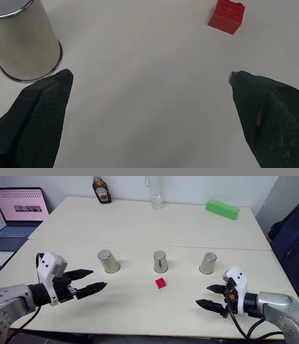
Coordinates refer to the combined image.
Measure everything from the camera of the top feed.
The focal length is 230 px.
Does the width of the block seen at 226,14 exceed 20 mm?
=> Yep.
